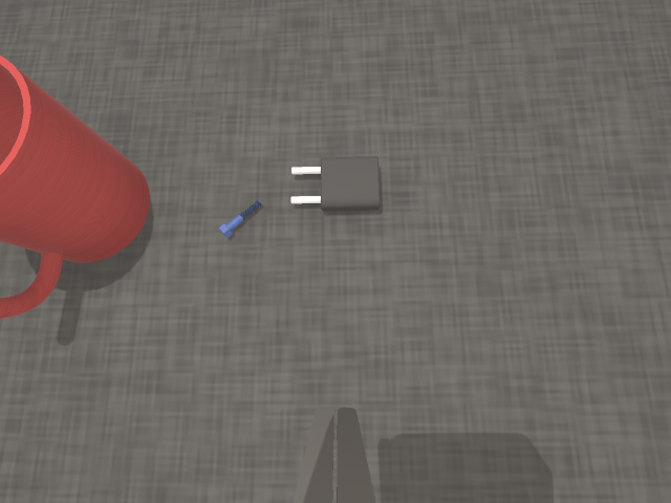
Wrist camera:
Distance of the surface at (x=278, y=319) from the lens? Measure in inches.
8.8 inches

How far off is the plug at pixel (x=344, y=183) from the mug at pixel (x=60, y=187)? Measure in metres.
0.139 metres

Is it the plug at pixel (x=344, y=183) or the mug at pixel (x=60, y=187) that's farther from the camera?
the plug

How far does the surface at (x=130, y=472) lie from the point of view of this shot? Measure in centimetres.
20.8 centimetres

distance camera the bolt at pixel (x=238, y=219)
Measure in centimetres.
23.2 centimetres

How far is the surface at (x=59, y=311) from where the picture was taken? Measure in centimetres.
23.0 centimetres

